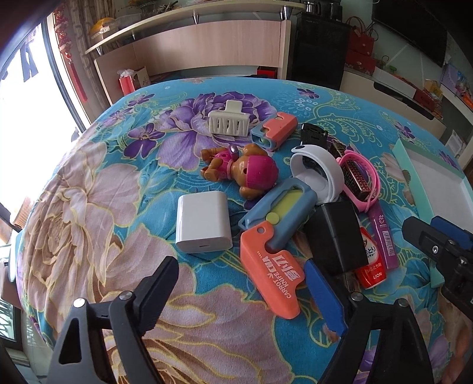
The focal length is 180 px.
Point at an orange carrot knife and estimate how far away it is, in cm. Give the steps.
Pixel: (272, 271)
Edges: (254, 284), (295, 258)
Apparent size = √((295 - 254)² + (284 - 258)²) = 49 px
Actual size ≈ 3.3 cm
Depth = focal length × actual size / apparent size = 180 × 3.3 / 49 = 12.1 cm
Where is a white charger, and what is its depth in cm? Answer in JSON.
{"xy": [204, 224], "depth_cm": 12.9}
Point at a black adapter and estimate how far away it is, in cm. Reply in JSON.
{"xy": [337, 236], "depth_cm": 10.8}
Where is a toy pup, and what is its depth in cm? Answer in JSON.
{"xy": [242, 171], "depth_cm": 15.0}
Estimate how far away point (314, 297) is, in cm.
9.3
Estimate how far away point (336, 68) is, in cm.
80.3
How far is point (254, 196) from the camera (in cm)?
16.0
